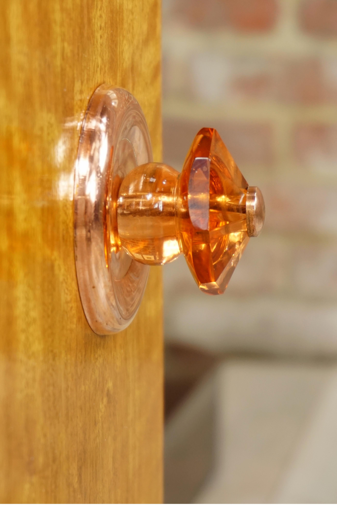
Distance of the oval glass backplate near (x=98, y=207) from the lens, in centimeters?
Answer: I'd say 21.6 centimeters.
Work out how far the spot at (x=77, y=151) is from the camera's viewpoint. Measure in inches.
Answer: 8.4 inches from the camera.
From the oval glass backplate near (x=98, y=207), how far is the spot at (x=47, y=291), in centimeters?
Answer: The distance is about 2.8 centimeters.
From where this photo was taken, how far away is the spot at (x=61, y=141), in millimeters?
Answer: Its depth is about 206 millimeters.
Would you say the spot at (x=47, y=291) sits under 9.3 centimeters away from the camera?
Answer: no
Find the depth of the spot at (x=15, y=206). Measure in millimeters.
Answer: Depth: 187 millimeters.
